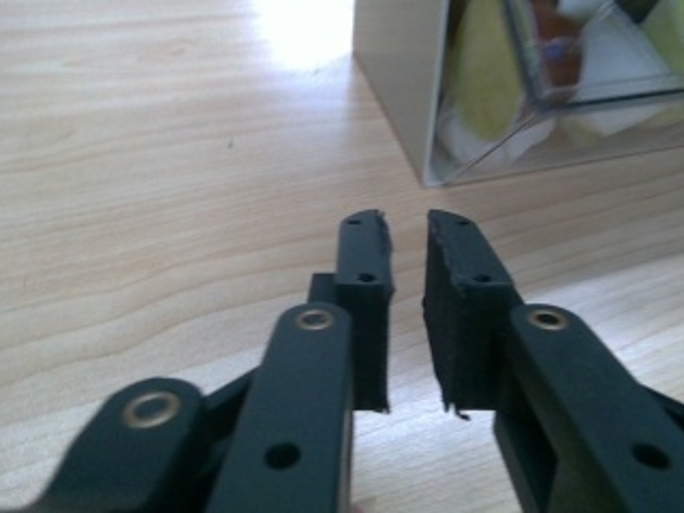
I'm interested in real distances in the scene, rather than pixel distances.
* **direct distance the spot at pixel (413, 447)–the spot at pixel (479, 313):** 4 inches
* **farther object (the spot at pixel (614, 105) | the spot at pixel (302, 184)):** The spot at pixel (302, 184)
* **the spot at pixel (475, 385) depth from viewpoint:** 3 inches
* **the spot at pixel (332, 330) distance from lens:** 3 inches
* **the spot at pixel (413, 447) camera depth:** 6 inches
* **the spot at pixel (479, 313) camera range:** 3 inches
